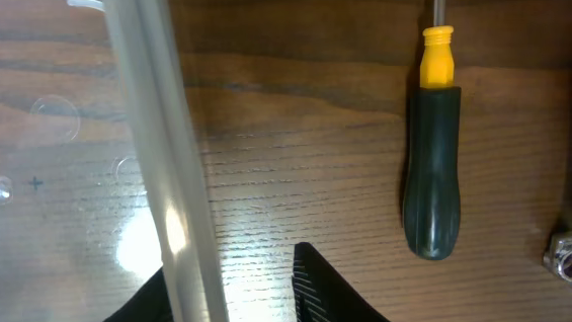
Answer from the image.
What's the span of the yellow-and-black screwdriver handle at (431,196) along its longest direction?
9.8 cm
